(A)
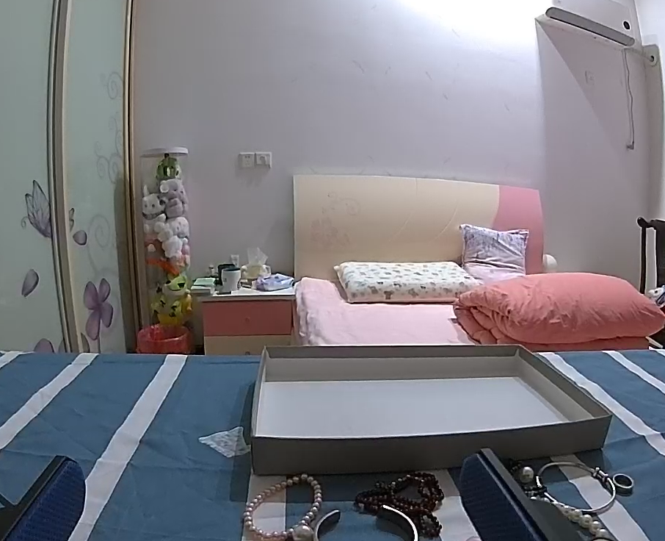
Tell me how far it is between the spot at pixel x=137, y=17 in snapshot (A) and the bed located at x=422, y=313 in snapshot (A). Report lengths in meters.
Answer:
2.21 m
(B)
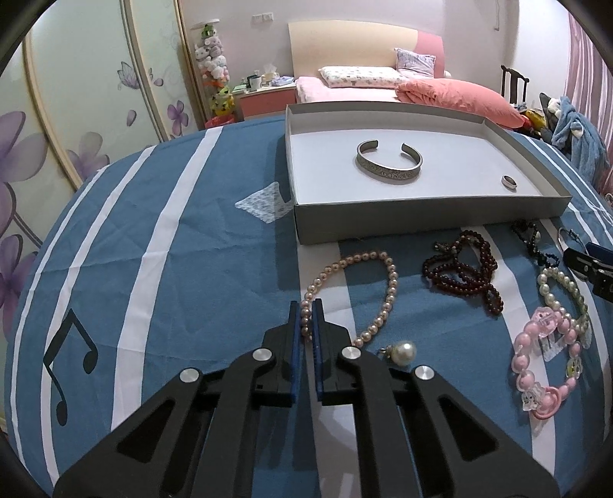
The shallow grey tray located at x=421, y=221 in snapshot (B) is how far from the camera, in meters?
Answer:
0.15 m
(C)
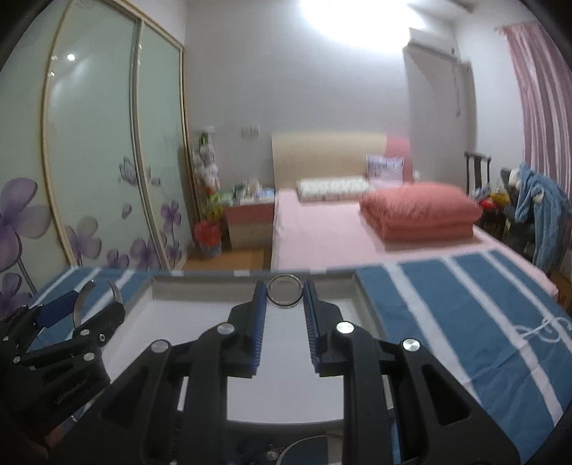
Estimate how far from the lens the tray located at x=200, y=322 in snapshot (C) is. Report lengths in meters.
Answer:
0.26 m
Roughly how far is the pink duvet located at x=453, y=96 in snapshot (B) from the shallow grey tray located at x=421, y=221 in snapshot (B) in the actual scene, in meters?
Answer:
1.21 m
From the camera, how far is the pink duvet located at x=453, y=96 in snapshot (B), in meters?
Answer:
0.83 m
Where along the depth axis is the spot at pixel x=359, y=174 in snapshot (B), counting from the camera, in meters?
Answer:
0.21 m
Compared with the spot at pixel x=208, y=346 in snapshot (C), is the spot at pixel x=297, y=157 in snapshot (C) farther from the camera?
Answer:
yes
